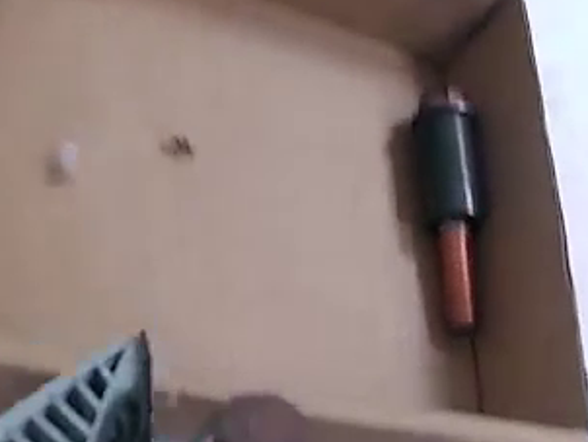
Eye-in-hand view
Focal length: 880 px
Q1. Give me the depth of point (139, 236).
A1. 20.8 centimeters

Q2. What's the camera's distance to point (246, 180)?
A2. 22.9 centimeters

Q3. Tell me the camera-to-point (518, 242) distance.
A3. 24.8 centimeters

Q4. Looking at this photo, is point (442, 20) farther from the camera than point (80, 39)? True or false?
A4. true

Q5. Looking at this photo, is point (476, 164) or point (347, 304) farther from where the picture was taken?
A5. point (476, 164)

